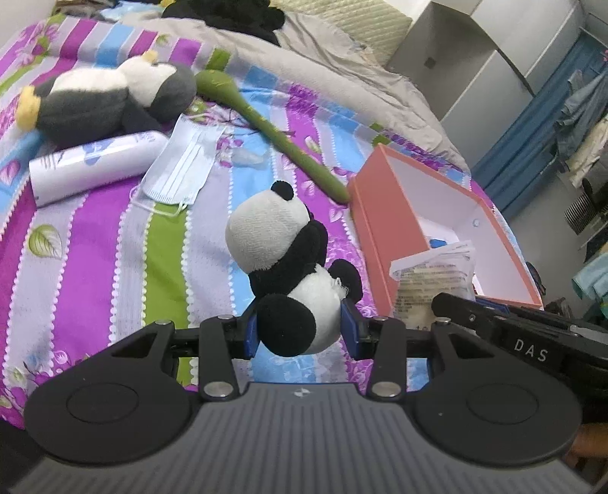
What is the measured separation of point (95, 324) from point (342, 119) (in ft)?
2.217

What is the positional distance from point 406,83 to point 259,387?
59.33 inches

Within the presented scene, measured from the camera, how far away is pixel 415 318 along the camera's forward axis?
20.2cm

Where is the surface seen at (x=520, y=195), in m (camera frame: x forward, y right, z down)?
(1.863, 1.826, -0.358)

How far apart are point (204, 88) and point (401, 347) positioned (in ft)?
2.020

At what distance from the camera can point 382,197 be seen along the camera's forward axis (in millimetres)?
426

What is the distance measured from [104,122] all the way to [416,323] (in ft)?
1.463

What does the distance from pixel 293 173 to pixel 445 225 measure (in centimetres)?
40.3

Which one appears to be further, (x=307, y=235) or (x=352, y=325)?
(x=307, y=235)

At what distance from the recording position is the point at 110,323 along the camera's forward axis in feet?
0.708

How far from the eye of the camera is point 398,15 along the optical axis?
148.8 cm

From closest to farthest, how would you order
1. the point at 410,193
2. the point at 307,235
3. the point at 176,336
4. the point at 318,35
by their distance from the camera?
the point at 176,336 → the point at 307,235 → the point at 410,193 → the point at 318,35

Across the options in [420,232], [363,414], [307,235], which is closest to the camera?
[363,414]

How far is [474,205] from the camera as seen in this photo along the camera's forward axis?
59.8cm

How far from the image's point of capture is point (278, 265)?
6.10 inches

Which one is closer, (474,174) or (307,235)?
(307,235)

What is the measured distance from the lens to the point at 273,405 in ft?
0.179

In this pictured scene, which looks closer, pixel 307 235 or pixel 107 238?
pixel 307 235

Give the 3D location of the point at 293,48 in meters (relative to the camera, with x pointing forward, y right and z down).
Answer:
(0.882, -0.037, -0.701)

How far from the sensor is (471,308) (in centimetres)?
15.6

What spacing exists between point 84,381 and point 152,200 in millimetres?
328

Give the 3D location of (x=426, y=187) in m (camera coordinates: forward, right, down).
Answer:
(0.554, 0.259, -0.107)

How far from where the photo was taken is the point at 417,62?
183.5 centimetres
